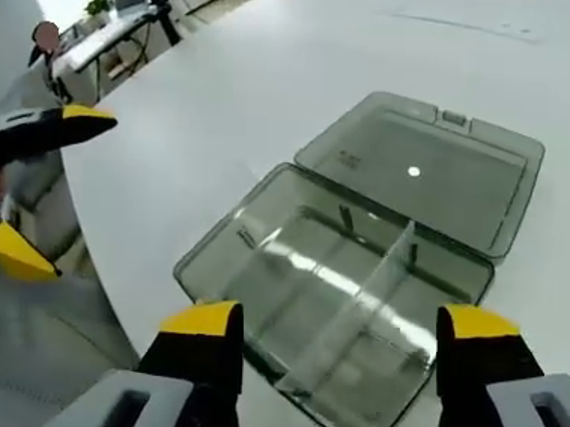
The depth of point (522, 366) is 60mm.
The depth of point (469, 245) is 160mm.
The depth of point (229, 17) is 698mm.
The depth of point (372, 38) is 402mm.
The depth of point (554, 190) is 184mm.
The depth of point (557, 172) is 189mm.
